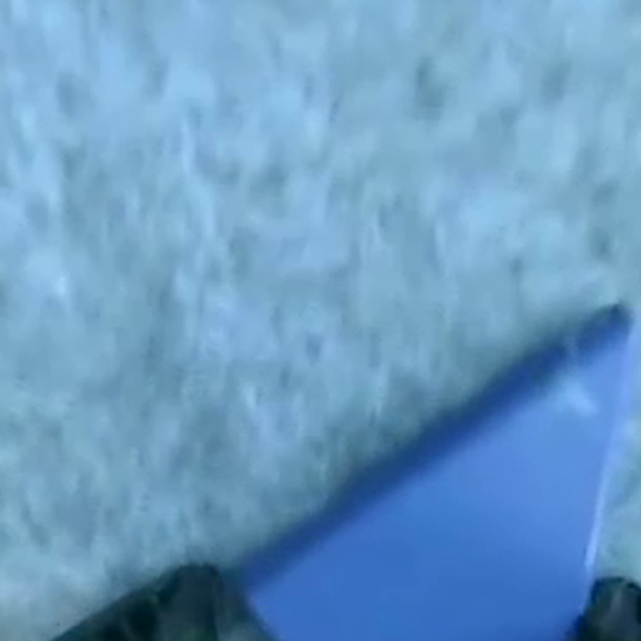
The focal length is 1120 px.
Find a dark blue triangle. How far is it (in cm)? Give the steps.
Location: (460, 584)
Edge pixels: (256, 554), (576, 620)
Apparent size = √((576 - 256)² + (620 - 554)²) = 327 px
Real size ≈ 3.2 cm
Distance from the camera = focal length · real size / apparent size = 1120 · 3.2 / 327 = 11.0 cm
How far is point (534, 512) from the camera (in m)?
0.108
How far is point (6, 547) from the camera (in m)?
0.115
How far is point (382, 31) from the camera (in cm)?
10.3
